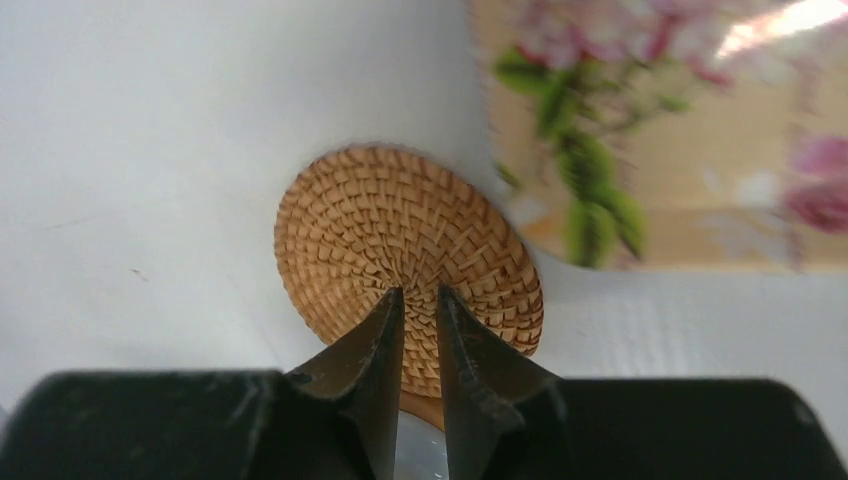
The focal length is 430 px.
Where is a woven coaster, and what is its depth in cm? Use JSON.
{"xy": [387, 225], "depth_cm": 14.5}
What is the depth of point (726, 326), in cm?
12.2
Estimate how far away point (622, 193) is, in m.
0.111
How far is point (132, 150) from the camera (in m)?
0.188
